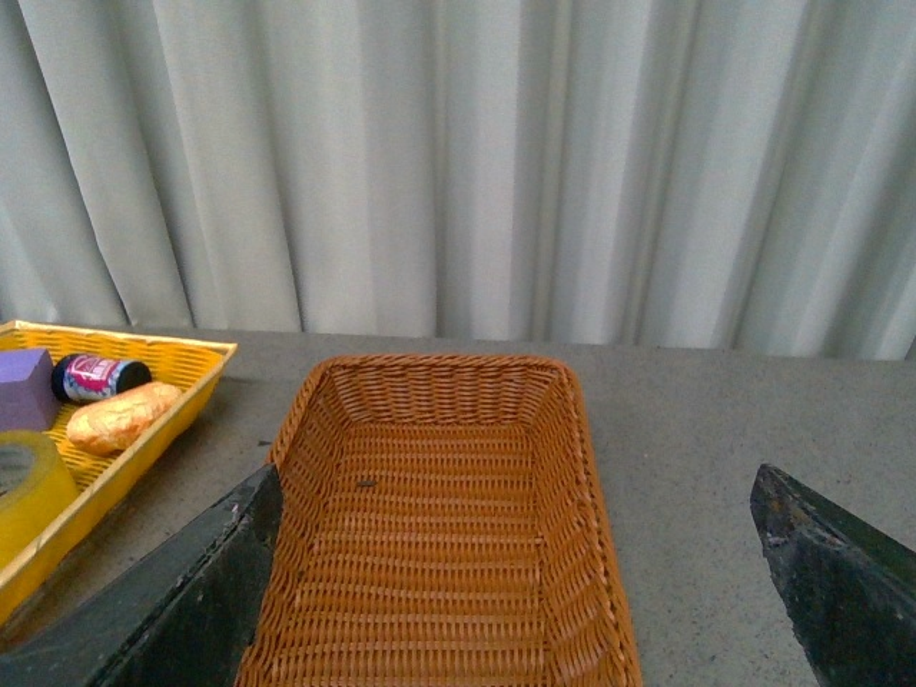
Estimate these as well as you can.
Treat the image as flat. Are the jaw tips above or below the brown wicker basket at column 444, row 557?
above
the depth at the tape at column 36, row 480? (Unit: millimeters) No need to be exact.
about 390 mm
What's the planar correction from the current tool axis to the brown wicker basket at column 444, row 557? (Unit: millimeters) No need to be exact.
left by 19 mm / down by 261 mm
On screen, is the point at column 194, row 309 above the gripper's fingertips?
yes
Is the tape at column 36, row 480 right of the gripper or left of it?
left
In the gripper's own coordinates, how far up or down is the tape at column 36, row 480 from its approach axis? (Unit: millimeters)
down by 203 mm
